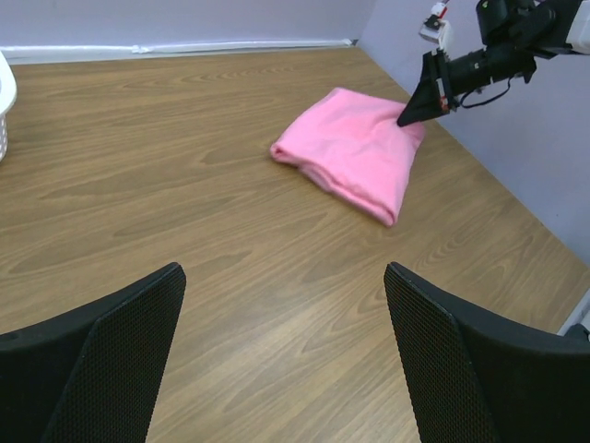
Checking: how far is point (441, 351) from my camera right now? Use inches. about 3.6 inches
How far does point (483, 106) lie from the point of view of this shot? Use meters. about 0.749 meters
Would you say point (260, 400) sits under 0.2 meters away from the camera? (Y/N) N
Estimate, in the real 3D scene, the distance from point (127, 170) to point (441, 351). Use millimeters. about 443 millimeters
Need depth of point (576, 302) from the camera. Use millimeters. about 595 millimeters
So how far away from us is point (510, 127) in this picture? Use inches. about 28.4 inches
